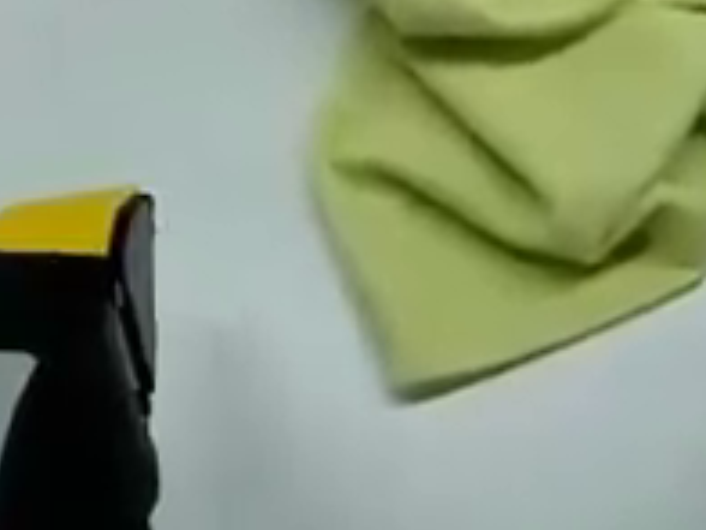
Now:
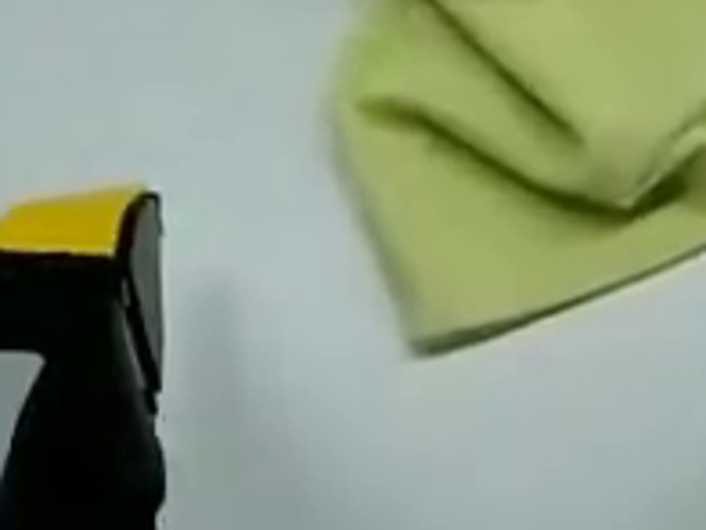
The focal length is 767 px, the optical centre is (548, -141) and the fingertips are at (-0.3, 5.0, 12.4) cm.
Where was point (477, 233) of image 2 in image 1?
[451, 288]
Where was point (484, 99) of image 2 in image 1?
[455, 162]
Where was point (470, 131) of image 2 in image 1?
[443, 192]
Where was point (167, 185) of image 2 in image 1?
[160, 191]
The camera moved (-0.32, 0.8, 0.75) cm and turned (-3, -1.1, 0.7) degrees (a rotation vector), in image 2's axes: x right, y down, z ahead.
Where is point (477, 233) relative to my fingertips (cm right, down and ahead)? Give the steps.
In image 1: (451, 288)
Lens distortion: too large to triangulate
Estimated depth ≈ 14.1 cm
Right of the camera ≈ -1.4 cm
Down from the camera ≈ 7.5 cm
From the fingertips = (right, down, depth) - fingertips = (-1.4, 7.5, 14.1) - (-0.3, 5.0, 12.4) = (-1.1, 2.5, 1.7) cm
Between the fingers? no
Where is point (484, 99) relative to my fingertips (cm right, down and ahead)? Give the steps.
In image 1: (455, 162)
Lens distortion: too large to triangulate
Estimated depth ≈ 16.2 cm
Right of the camera = (x - centre x) * depth / focal length = (484 - 548) * 16.2 / 767 = -1.4 cm
Down from the camera = (y - centre y) * depth / focal length = (99 - (-141)) * 16.2 / 767 = 5.1 cm
From the fingertips = (right, down, depth) - fingertips = (-1.4, 5.1, 16.2) - (-0.3, 5.0, 12.4) = (-1.1, 0.1, 3.8) cm
Between the fingers? no
